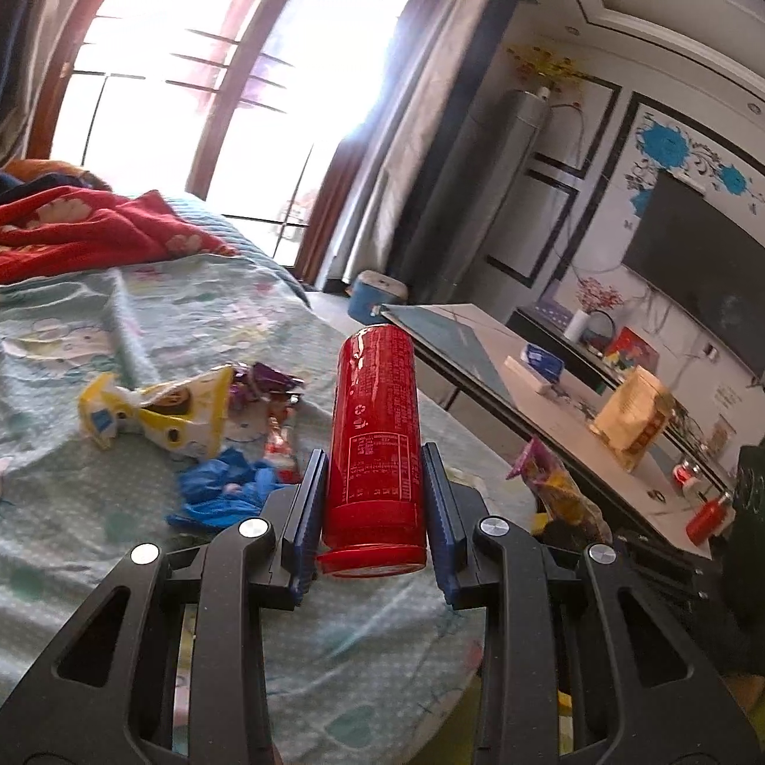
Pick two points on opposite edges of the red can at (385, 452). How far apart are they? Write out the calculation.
Actual size ≈ 2.9 cm
Edges: (331, 446), (421, 457)
Size in pixels = √((421 − 331)² + (457 − 446)²) = 91 px
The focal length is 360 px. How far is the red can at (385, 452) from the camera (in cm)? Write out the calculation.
Distance from the camera = focal length × actual size ÷ size in pixels = 360 × 2.9 ÷ 91 = 11.5 cm
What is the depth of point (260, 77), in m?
1.236
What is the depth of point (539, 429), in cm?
82.7
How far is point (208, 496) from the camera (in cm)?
18.8
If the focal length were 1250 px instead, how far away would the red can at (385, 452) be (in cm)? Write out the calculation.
Distance from the camera = focal length × actual size ÷ size in pixels = 1250 × 2.9 ÷ 91 = 39.8 cm
